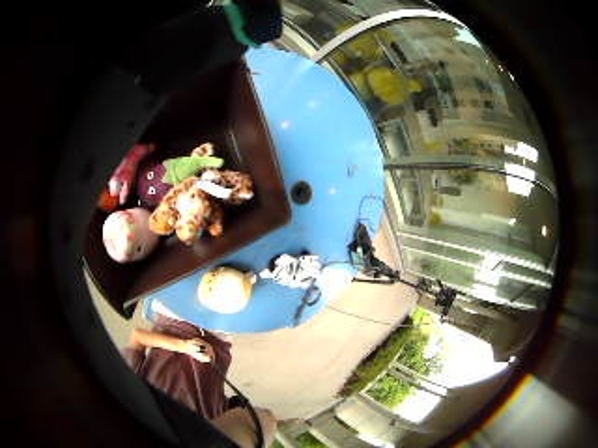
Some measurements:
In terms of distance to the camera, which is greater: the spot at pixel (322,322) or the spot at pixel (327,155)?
The spot at pixel (322,322).
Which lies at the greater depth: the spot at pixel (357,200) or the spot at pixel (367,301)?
The spot at pixel (367,301).
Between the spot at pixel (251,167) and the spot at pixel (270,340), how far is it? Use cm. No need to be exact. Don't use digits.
One hundred ninety-three centimetres.
